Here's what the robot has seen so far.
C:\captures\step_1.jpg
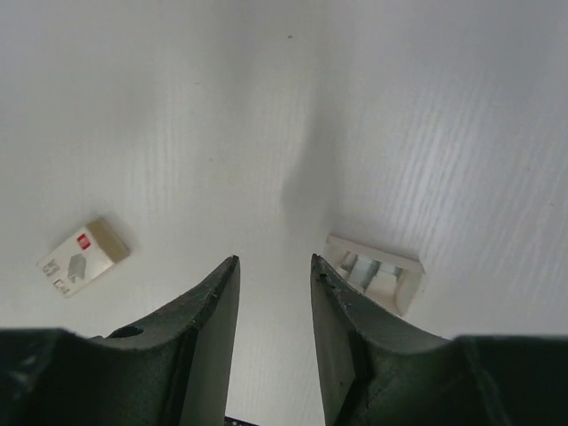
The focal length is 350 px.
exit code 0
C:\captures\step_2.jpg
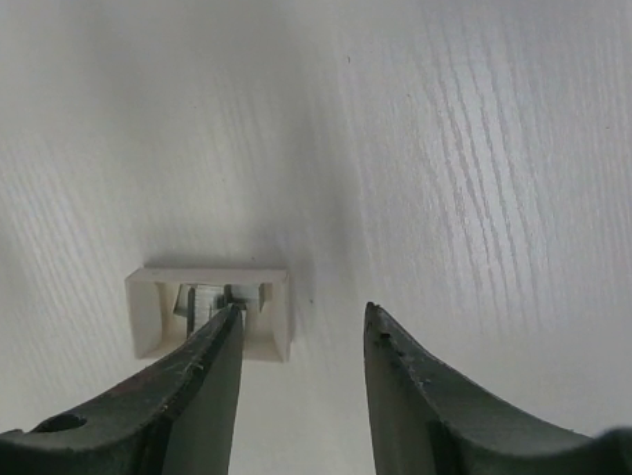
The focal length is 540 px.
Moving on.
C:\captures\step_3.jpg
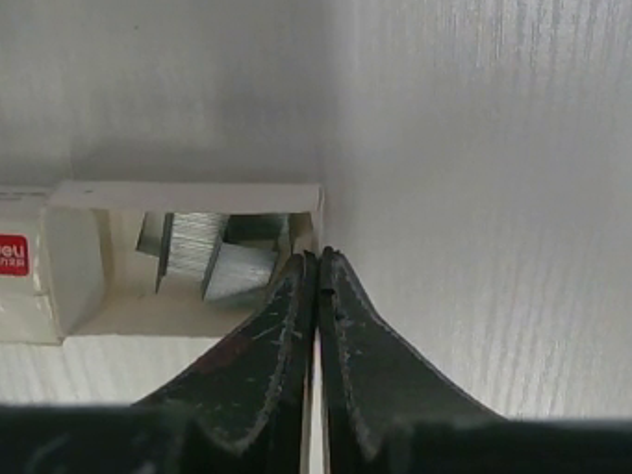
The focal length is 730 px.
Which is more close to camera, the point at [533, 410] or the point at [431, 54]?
The point at [431, 54]
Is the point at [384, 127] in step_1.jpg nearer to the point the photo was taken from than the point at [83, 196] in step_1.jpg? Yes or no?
Yes
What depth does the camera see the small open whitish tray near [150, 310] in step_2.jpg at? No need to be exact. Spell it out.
Nineteen centimetres
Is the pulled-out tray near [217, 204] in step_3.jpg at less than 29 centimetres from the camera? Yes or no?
Yes
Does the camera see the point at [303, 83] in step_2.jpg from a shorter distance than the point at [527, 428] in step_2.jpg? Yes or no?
No
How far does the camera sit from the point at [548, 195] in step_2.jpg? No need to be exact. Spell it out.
Eighteen centimetres
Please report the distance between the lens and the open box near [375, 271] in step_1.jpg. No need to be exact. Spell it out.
Twenty centimetres
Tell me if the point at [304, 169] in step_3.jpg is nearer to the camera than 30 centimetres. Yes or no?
Yes
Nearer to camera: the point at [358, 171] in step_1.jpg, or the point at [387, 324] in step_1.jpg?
The point at [387, 324] in step_1.jpg
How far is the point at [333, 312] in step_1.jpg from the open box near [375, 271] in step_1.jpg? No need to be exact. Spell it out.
Twelve centimetres
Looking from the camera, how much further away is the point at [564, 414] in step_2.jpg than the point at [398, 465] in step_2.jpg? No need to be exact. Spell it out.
Eleven centimetres
